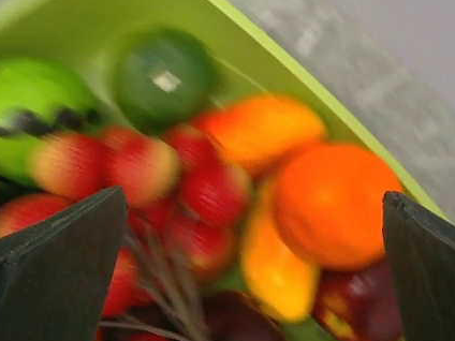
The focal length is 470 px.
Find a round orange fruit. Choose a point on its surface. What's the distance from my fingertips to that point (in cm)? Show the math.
Where the fingertips would meet: pixel (250, 199), depth ≈ 14.9 cm
Round orange fruit: pixel (337, 179), depth ≈ 27.7 cm
Forward = object depth - fingertip depth = 27.7 - 14.9 = 12.8 cm
Right of the fingertips ≈ 4.7 cm
Down from the fingertips ≈ 0.5 cm
Straight-line distance = sqrt(forward^2 + right^2 + down^2) = sqrt(12.8^2 + 4.7^2 + 0.5^2) = 13.6 cm
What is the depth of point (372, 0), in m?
0.39
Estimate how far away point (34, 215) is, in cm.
23.1
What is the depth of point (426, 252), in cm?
10.5
